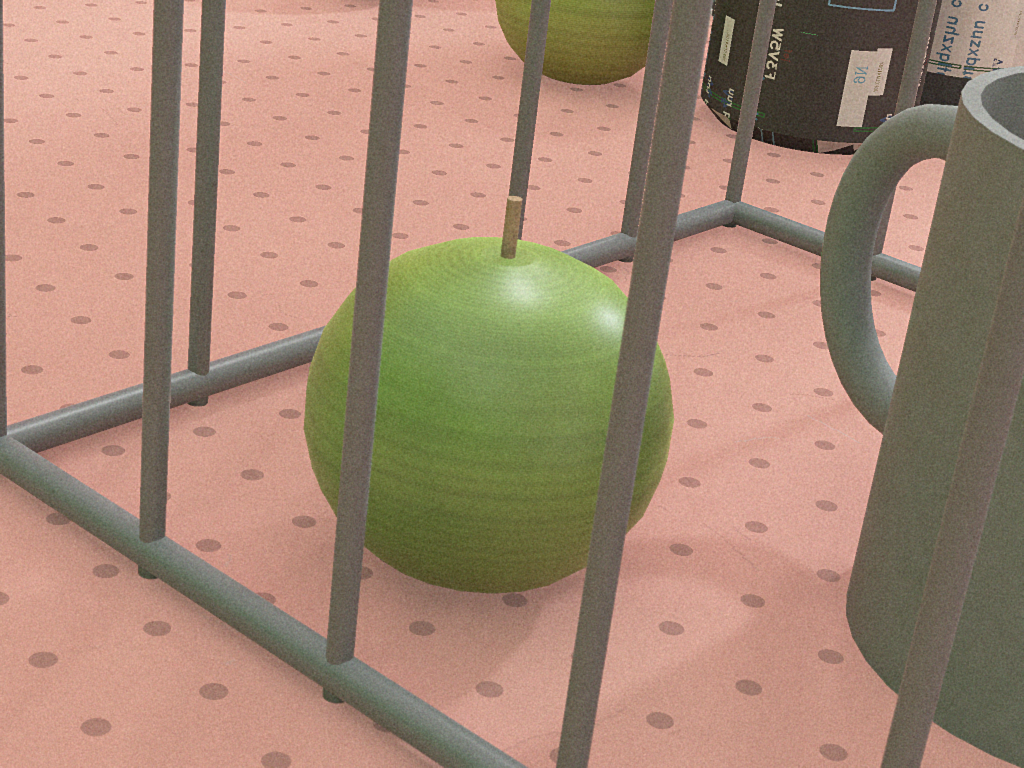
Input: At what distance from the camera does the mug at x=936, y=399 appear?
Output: 278 millimetres
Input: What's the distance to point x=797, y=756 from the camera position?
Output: 275 millimetres
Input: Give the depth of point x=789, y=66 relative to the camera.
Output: 555 millimetres
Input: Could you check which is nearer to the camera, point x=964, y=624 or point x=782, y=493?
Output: point x=964, y=624
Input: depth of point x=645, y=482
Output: 291 millimetres
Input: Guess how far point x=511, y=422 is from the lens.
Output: 274 millimetres
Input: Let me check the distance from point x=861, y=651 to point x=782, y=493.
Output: 56 millimetres
